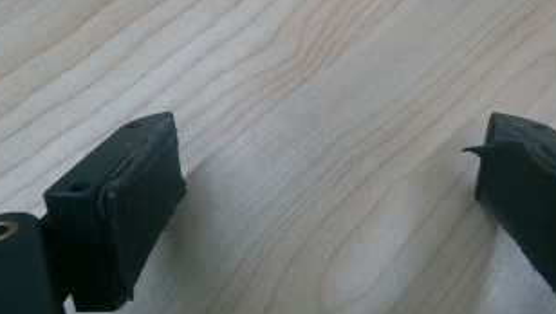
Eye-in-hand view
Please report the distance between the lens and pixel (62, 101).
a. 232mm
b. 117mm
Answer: b
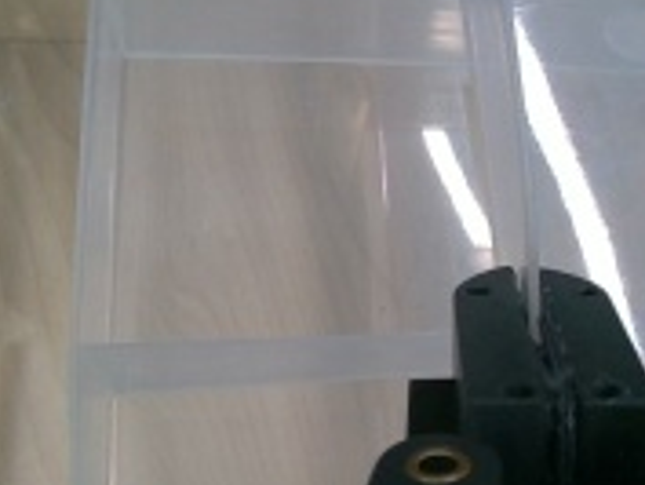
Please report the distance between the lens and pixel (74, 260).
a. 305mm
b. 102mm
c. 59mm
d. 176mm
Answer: a
